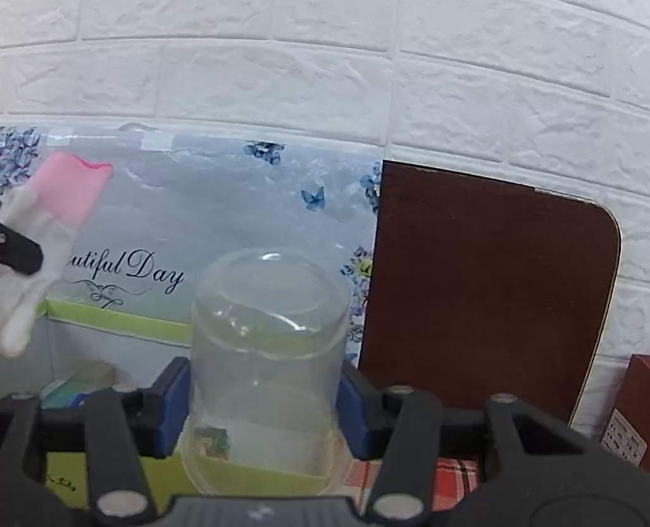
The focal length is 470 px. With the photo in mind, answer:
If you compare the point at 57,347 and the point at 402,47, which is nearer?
the point at 402,47

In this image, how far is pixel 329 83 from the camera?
36.8cm

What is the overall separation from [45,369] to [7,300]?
227 mm

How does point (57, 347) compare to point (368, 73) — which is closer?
point (368, 73)

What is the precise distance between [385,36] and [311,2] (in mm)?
68

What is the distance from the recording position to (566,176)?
1.182ft

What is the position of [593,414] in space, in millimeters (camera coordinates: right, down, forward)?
(277, 150, 403)

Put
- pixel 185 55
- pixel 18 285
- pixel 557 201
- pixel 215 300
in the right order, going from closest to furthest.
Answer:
1. pixel 215 300
2. pixel 18 285
3. pixel 557 201
4. pixel 185 55

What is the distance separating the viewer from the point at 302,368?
120mm

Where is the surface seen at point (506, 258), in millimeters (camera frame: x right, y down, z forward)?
(146, -3, 359)

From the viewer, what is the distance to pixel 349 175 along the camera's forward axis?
1.178 ft

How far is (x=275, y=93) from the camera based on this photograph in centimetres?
37.4

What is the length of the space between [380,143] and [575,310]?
21.8cm

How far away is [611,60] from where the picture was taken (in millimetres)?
331

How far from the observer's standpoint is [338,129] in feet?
1.23

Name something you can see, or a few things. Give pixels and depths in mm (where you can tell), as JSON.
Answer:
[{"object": "glove", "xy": [55, 241], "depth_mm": 235}, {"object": "clear plastic cup", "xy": [268, 351]}]

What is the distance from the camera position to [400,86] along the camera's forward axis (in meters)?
0.36

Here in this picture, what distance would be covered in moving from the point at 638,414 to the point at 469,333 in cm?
18.4
